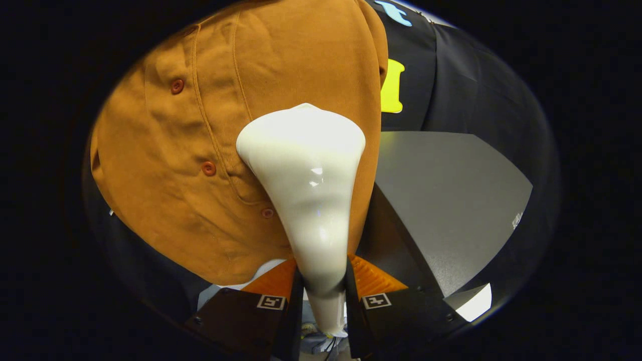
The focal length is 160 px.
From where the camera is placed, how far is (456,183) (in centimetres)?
18.3

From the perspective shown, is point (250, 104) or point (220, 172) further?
point (220, 172)

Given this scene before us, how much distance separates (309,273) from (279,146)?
10.5 cm

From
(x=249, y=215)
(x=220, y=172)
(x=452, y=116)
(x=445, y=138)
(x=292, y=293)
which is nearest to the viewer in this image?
(x=292, y=293)

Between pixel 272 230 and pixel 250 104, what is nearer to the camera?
pixel 250 104

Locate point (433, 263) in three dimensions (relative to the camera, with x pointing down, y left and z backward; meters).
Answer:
(0.075, -0.093, -0.102)

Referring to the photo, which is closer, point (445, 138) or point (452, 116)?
point (445, 138)

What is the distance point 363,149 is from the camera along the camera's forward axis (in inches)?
5.43

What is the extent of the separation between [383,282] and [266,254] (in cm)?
18.5

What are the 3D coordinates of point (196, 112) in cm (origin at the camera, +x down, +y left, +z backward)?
(-6.9, 10.2, -8.6)

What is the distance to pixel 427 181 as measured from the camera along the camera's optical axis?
0.188m

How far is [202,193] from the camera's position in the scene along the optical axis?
0.134 metres

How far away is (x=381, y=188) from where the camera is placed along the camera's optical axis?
0.180 metres

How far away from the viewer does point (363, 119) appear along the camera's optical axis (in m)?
0.128

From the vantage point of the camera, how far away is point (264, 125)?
107mm

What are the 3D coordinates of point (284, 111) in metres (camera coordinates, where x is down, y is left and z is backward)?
(-0.068, 0.031, -0.112)

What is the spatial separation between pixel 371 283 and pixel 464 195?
19.0cm

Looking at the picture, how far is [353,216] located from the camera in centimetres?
19.5

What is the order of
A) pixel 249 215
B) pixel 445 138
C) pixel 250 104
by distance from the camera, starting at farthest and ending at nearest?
pixel 445 138 > pixel 249 215 > pixel 250 104

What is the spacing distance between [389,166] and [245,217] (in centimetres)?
19.9

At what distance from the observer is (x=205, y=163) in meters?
0.118

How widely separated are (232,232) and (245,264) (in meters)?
0.079

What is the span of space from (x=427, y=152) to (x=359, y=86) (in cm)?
20.4
